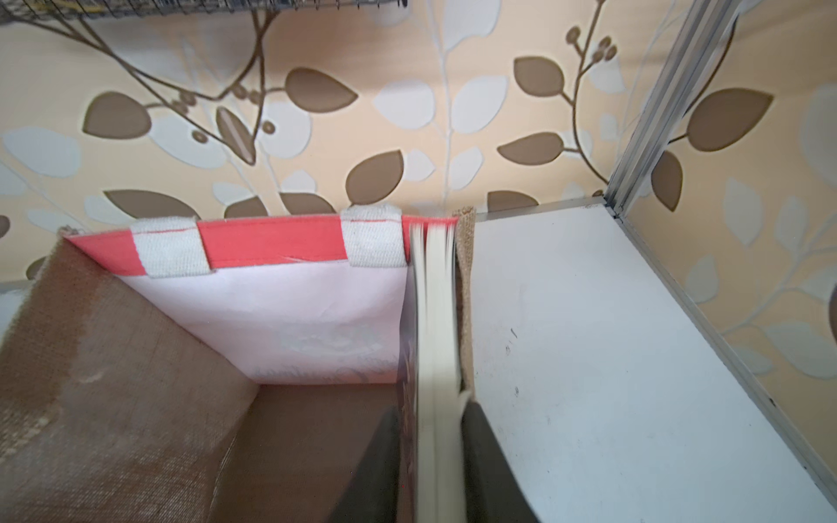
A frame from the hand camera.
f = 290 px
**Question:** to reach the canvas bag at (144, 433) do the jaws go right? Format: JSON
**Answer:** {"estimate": false}

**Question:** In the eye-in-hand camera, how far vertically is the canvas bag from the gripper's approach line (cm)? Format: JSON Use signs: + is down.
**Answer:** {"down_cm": 10.0}

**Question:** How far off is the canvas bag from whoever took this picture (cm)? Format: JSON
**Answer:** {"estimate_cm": 19.8}

